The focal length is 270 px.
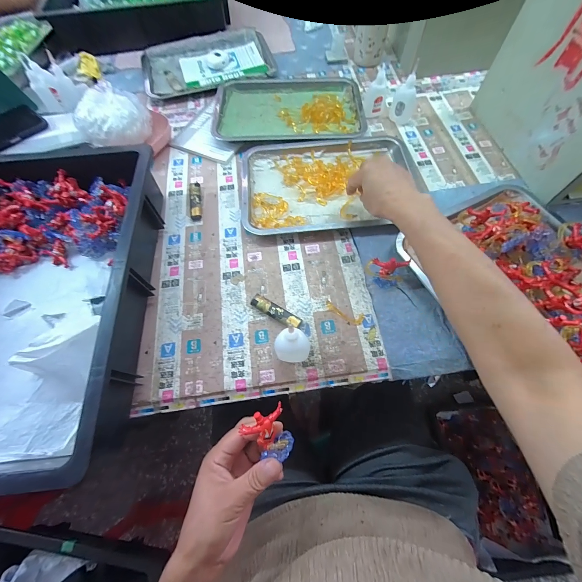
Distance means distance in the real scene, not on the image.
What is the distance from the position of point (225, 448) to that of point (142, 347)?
19.0 cm

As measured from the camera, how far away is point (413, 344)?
36.2cm

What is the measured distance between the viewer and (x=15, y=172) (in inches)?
17.55

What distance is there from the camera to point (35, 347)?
307mm

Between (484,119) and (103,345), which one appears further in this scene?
(484,119)

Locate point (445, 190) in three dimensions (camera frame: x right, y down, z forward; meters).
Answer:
(0.278, -0.181, 0.477)

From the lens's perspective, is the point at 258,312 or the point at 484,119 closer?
the point at 258,312

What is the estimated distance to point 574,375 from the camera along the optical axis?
7.76 inches

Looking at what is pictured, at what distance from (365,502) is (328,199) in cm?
47.1

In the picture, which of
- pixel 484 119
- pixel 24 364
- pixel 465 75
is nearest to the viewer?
pixel 24 364

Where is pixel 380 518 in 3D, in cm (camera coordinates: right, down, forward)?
(11.5, 29.3, 33.6)

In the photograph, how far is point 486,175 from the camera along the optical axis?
1.601ft

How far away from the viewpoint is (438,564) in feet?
0.72

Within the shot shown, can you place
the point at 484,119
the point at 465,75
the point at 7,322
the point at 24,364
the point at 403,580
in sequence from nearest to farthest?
1. the point at 403,580
2. the point at 24,364
3. the point at 7,322
4. the point at 484,119
5. the point at 465,75

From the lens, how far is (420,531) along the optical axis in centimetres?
33.6

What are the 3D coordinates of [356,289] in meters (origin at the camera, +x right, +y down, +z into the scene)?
(0.099, -0.002, 0.404)

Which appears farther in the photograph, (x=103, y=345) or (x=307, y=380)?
(x=307, y=380)

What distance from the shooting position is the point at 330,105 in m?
0.55

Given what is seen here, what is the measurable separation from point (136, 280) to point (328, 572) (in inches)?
14.96

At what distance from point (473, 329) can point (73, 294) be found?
1.744 feet

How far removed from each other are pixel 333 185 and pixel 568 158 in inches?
13.96

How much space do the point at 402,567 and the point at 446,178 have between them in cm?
55.5

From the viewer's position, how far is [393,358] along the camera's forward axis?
1.170 ft
